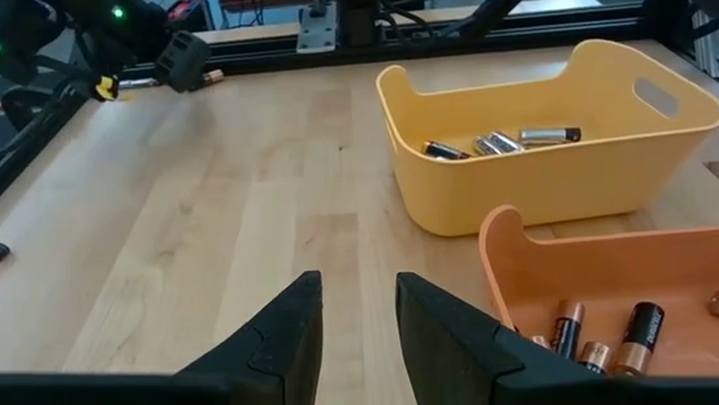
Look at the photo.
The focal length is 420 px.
Moving straight along its axis, the tool tip reaches the level of the orange tray seen at (666, 268) after 11.9cm.
Moving straight along its axis, the tool tip reaches the level of the small dark battery seen at (571, 309) after 11.0cm.
In the tool frame, the small dark battery seen at (571, 309)'s up/down displacement from the approach line is 7.5cm down.
The small dark battery seen at (571, 309) lies to the gripper's right.
